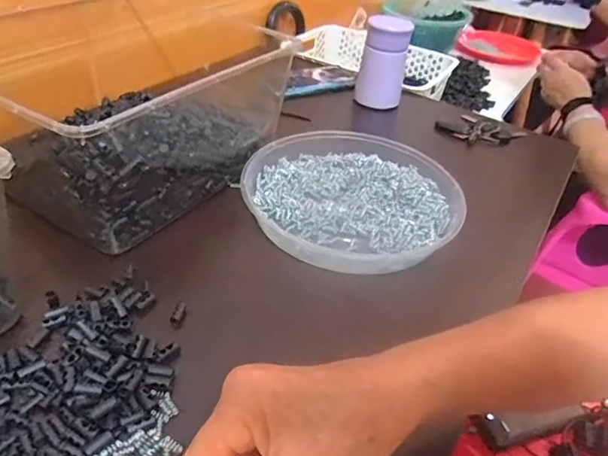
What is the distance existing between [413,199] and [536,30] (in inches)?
69.29

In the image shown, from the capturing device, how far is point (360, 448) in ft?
0.674

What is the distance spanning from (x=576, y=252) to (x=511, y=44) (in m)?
0.844

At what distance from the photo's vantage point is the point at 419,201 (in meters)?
0.542

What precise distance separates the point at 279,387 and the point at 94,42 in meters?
0.616

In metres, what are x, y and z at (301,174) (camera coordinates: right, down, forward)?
(-0.003, -0.064, 0.581)

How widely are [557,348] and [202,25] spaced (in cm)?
71.0

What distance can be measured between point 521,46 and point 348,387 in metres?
1.578

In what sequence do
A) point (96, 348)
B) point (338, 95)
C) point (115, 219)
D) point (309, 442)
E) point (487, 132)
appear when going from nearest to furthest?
point (309, 442), point (96, 348), point (115, 219), point (487, 132), point (338, 95)

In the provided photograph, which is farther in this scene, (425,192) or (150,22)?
(150,22)

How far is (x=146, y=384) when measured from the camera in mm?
348

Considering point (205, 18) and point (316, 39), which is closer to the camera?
point (205, 18)

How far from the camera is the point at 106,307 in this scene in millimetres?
394

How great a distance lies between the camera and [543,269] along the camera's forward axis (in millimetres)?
1009

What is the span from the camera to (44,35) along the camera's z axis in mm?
601

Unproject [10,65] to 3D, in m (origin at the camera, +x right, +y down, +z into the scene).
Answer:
(-0.350, -0.193, 0.580)

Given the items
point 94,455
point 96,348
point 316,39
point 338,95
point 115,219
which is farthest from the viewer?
point 316,39

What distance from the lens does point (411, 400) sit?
8.59 inches

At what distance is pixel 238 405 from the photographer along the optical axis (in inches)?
8.31

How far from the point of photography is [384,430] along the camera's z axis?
0.209 m

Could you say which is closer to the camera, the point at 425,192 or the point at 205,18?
the point at 425,192

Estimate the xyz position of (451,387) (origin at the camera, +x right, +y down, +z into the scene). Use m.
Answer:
(0.071, 0.077, 0.234)

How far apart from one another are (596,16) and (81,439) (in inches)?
72.16
